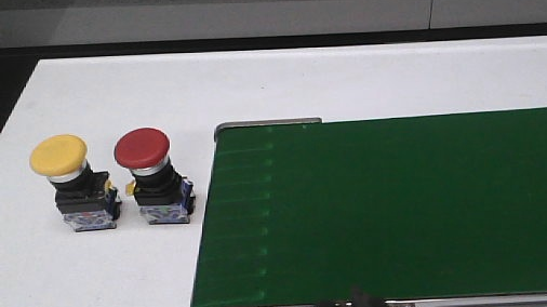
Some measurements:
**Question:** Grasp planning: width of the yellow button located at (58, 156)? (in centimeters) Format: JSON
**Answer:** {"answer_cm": 3.7}

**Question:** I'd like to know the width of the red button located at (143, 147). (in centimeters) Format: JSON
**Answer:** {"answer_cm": 3.7}

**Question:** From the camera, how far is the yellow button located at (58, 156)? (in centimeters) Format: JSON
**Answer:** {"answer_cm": 37.4}

